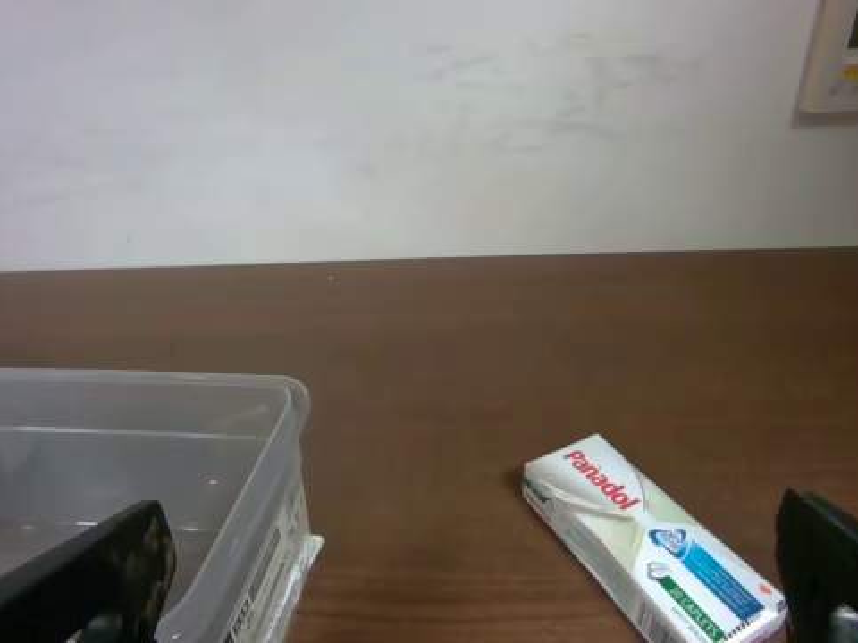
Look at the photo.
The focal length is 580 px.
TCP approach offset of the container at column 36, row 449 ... 163 mm.
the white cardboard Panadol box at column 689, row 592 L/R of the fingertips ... Right.
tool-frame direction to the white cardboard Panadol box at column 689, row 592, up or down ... Down.
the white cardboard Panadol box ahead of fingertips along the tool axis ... 98 mm.
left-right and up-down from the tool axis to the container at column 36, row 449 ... Left by 210 mm / down by 109 mm.
